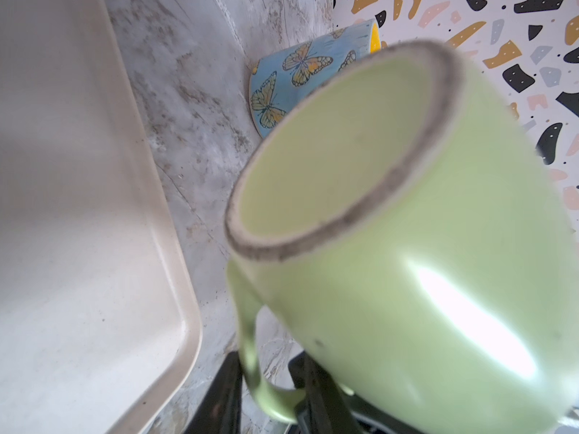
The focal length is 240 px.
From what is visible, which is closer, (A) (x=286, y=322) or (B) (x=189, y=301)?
(A) (x=286, y=322)

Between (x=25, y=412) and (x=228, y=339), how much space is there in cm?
14.4

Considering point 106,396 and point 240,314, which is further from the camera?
point 106,396

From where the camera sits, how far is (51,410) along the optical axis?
0.106 m

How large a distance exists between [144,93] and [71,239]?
8.8cm

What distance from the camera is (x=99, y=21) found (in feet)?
0.402

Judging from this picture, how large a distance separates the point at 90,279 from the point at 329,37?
0.762 feet

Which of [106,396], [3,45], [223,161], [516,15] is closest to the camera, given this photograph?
[3,45]

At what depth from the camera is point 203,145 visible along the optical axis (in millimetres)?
189

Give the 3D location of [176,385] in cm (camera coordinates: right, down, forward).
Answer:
(-8.3, 11.5, 16.9)

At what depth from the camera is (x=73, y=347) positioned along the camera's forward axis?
0.373 ft

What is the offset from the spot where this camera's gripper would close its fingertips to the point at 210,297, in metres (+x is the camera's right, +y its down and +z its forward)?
(-0.063, 0.011, 0.109)

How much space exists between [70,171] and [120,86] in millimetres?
53

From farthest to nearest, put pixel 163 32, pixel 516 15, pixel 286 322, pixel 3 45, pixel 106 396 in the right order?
pixel 516 15
pixel 163 32
pixel 106 396
pixel 3 45
pixel 286 322

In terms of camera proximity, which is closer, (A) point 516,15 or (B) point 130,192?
(B) point 130,192

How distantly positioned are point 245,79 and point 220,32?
0.132 feet

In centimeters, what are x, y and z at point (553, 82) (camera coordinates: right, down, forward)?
(41.4, -19.8, 41.6)

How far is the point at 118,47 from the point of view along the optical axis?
13.1cm

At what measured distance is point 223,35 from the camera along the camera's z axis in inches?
8.01

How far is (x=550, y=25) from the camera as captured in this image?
408 millimetres

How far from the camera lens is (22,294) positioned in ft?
0.318

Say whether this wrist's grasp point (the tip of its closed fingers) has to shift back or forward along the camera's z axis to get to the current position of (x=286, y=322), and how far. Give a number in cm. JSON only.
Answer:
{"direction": "back", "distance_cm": 2.6}

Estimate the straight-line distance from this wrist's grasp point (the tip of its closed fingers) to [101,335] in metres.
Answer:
0.103

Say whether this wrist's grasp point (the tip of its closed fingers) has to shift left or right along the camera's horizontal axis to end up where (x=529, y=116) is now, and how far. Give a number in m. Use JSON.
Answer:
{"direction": "right", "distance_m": 0.402}

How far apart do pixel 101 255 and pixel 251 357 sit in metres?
0.101

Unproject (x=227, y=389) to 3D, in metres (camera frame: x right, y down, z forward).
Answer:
(-0.019, 0.049, 0.070)

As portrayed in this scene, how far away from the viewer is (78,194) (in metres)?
0.115
